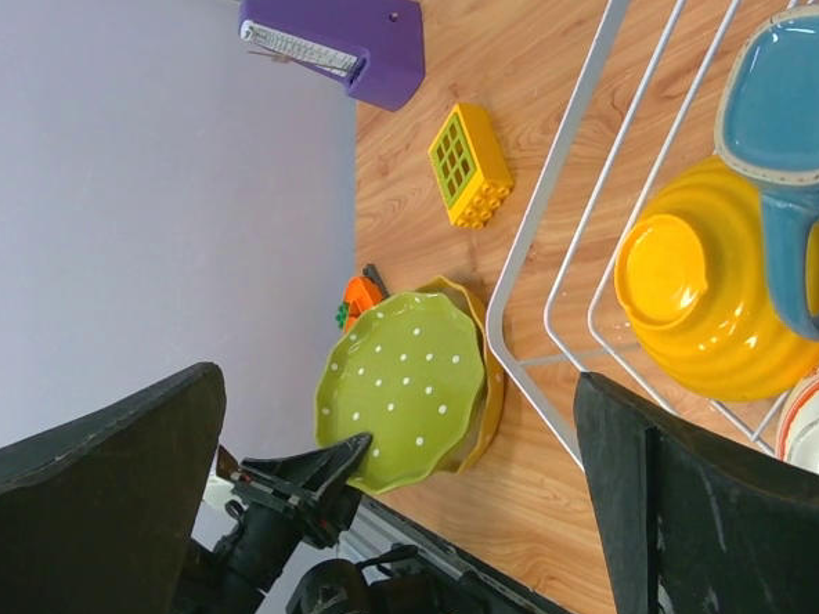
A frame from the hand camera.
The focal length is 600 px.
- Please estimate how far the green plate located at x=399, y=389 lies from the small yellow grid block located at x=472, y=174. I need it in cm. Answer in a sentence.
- That's roughly 21.4 cm.
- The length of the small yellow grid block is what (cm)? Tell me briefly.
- 10.8 cm, roughly.
